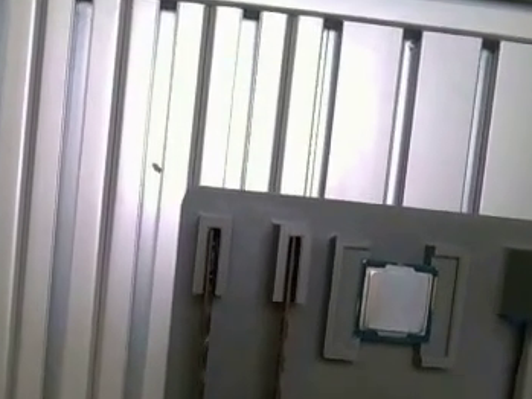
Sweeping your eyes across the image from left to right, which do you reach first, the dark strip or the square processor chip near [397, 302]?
the dark strip

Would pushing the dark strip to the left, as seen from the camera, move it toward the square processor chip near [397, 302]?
no

